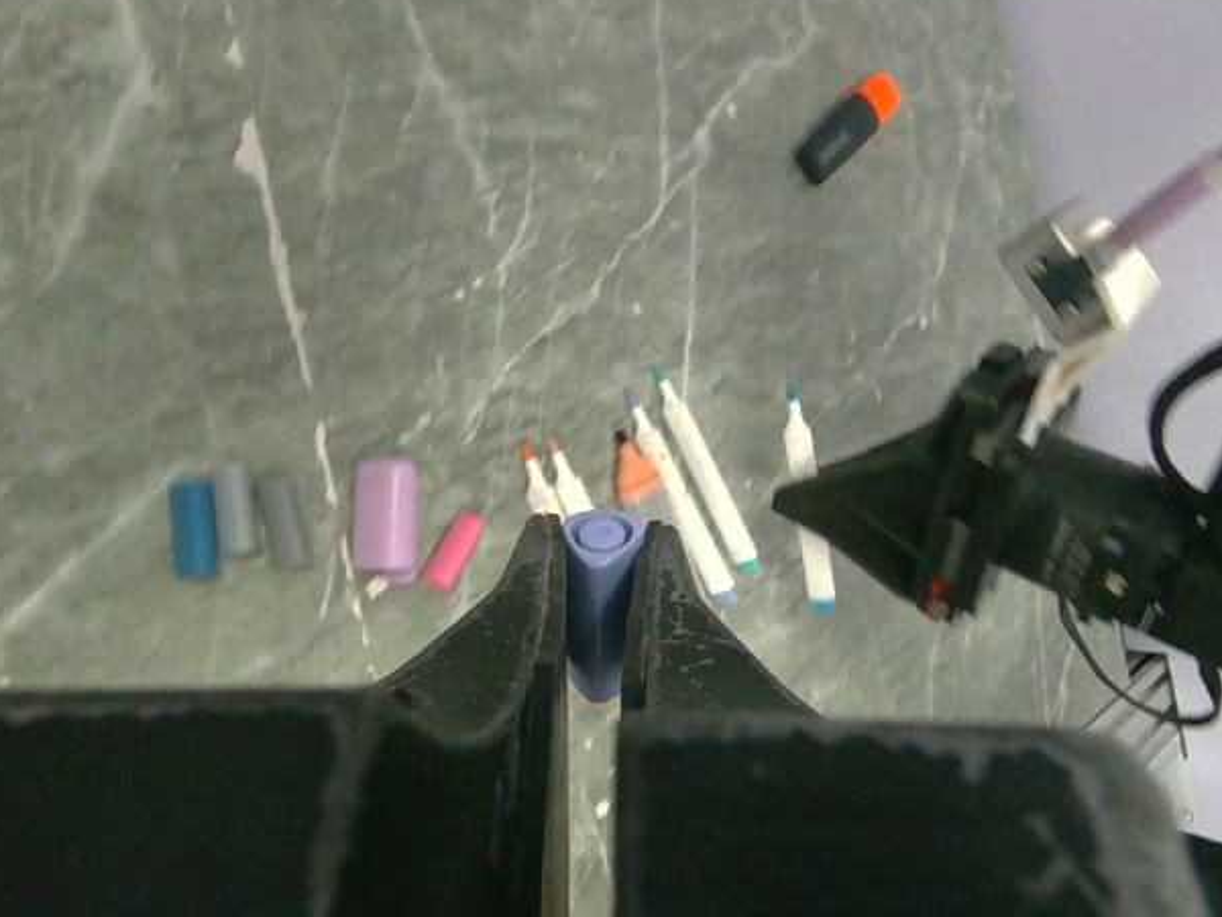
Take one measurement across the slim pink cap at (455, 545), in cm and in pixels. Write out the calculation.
Real size ≈ 3.1 cm
Edge pixels: (433, 585), (474, 514)
Size in pixels = √((474 - 433)² + (585 - 514)²) = 82 px
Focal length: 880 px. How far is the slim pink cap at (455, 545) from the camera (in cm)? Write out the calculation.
Distance = focal length · real size / size in pixels = 880 · 3.1 / 82 = 33.3 cm
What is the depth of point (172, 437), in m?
0.288
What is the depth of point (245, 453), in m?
0.303
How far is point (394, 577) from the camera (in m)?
0.320
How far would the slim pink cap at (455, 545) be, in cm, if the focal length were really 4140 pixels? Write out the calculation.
Distance = focal length · real size / size in pixels = 4140 · 3.1 / 82 = 156.5 cm
